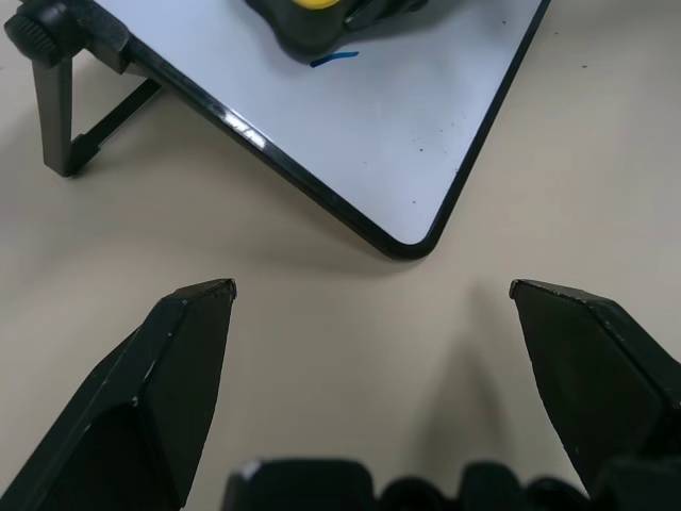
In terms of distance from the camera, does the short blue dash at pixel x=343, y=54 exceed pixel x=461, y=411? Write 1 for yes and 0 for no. 1
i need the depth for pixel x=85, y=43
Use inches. 4.1 inches
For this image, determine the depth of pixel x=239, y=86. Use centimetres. 12.1 centimetres
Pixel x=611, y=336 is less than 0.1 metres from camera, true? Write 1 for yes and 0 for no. 1
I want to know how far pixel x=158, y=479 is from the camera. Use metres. 0.065 metres
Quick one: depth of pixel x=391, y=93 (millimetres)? 138 millimetres
